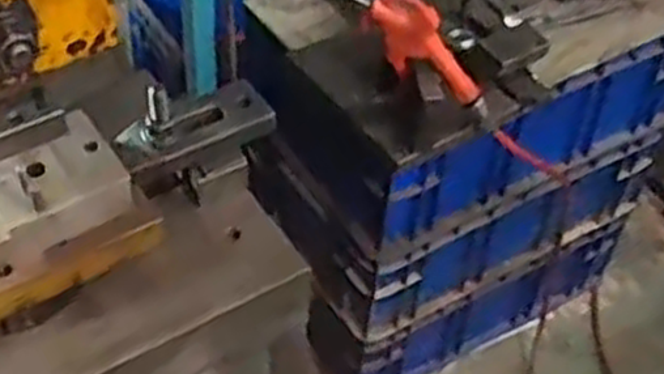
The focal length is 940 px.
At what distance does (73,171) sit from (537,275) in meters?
0.925

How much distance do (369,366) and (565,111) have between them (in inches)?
16.68

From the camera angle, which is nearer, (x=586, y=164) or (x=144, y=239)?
(x=144, y=239)

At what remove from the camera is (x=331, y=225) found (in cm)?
113.8

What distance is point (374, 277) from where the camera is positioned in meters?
1.114

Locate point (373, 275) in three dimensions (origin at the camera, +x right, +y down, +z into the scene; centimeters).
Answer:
(4.7, 10.5, 111.7)

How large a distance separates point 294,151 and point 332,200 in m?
0.075

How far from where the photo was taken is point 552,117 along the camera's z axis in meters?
1.081

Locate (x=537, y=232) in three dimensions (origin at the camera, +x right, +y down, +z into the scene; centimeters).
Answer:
(27.3, 6.2, 128.1)

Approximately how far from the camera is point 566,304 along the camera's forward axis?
1433mm

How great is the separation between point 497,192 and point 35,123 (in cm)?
71.0

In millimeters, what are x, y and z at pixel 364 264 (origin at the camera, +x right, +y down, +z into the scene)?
(37, 94, 1127)

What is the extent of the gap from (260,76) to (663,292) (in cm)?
74.8

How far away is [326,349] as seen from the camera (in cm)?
128.4

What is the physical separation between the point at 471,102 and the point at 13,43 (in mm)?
588

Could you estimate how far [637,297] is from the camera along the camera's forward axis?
146.3 cm

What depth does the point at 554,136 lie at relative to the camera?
3.653 feet

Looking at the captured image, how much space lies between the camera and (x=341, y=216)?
1112 millimetres

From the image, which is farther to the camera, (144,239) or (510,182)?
(510,182)

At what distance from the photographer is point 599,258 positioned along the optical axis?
55.35 inches
